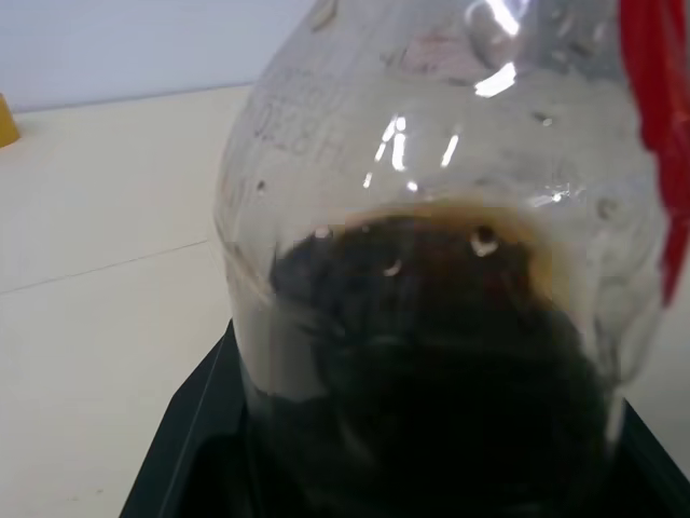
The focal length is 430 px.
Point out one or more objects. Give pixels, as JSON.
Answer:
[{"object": "small clear plastic bottle", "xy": [432, 269]}]

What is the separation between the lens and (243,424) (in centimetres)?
6.5

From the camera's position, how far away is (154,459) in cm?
6.1

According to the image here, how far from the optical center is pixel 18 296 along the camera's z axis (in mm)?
225

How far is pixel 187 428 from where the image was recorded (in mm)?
63
